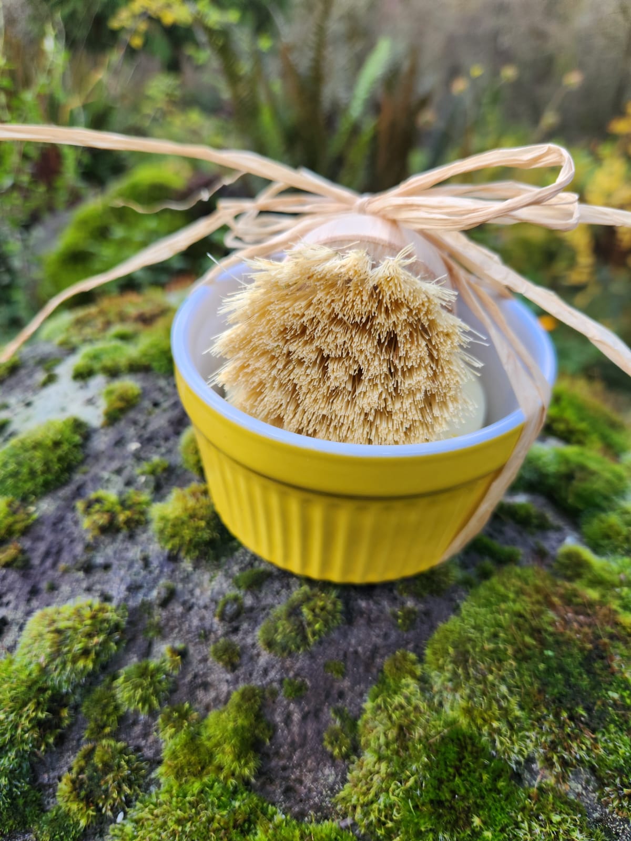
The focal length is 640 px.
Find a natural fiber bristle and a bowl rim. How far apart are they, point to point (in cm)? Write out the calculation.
Natural fiber bristle: at (346, 348), depth ≈ 14.0 cm
Bowl rim: at (332, 445), depth ≈ 13.8 cm
Difference in the image plane ≈ 2.1 cm
Depth difference = 14.0 − 13.8 = 0.2 cm
Straight-line distance = √(difference in the image plane² + depth difference²) = √(2.1² + 0.2²) = 2.1 cm
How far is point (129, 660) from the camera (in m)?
0.16
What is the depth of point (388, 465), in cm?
13.8
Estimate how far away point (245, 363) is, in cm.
14.7
